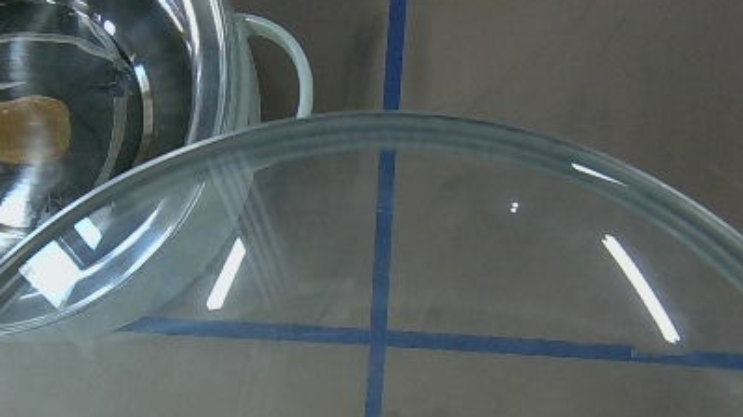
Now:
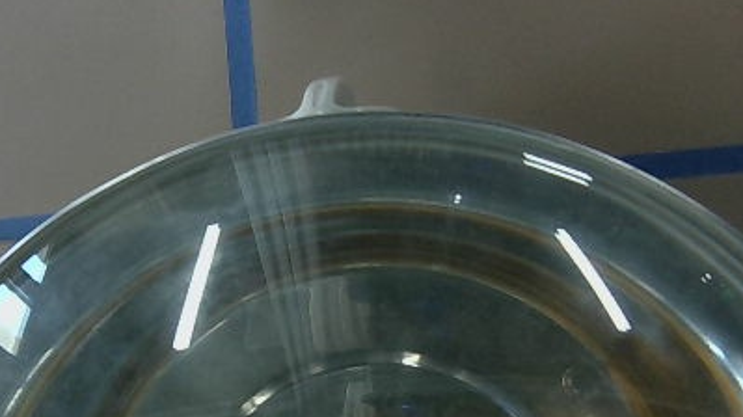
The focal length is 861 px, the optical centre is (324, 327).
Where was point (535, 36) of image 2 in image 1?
out of view
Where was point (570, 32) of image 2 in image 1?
out of view
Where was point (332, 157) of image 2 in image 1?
out of view
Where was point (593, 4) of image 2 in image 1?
out of view
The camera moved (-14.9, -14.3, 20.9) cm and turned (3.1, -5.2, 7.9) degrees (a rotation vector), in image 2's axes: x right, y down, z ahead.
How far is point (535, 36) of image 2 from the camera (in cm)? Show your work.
In image 1: out of view, so can't triangulate
Estimated depth ≈ 32.1 cm
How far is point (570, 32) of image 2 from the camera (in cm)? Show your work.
In image 1: out of view, so can't triangulate
Estimated depth ≈ 31.9 cm
